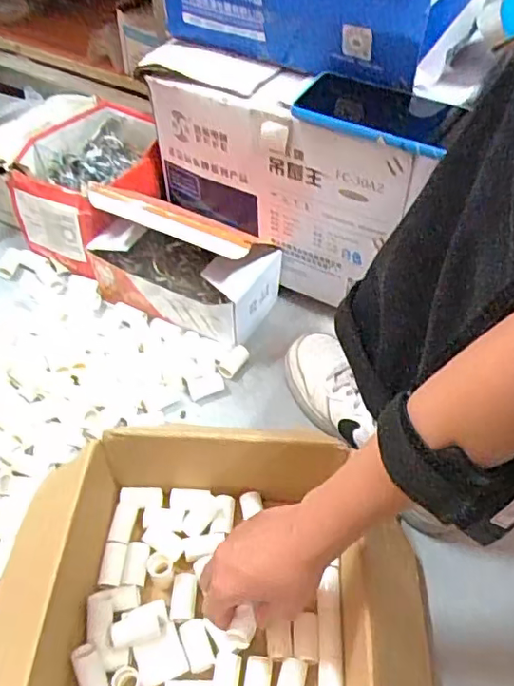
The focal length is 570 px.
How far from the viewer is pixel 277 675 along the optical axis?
1.357 ft

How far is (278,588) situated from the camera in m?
0.357

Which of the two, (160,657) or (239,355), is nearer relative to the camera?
(160,657)

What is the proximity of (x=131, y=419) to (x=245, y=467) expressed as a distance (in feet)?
0.469

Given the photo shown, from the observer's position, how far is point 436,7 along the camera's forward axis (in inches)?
18.62

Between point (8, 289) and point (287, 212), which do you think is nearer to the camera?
point (287, 212)

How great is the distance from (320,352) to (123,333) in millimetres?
220

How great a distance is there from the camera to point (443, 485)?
0.900 ft

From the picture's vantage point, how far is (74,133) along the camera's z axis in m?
0.692

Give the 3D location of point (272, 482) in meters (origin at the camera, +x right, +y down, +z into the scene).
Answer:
(0.013, 0.122, 0.494)

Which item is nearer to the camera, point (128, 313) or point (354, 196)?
point (354, 196)

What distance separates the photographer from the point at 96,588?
1.469 feet

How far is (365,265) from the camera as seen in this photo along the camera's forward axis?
0.585 meters

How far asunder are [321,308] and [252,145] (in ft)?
0.671

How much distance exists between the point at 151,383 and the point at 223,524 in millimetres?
178

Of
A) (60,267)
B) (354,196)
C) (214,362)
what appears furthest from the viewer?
(60,267)

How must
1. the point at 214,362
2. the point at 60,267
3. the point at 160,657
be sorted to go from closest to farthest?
the point at 160,657 → the point at 214,362 → the point at 60,267

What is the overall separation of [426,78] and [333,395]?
29.8 cm

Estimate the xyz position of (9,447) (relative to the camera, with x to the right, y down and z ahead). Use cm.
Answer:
(-22.2, 9.4, 51.9)

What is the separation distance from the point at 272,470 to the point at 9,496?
0.231m

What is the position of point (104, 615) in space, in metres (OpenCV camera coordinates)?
(-0.115, 0.206, 0.426)

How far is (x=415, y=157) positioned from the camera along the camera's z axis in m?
0.478

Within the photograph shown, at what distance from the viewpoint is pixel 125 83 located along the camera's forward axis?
2.487ft
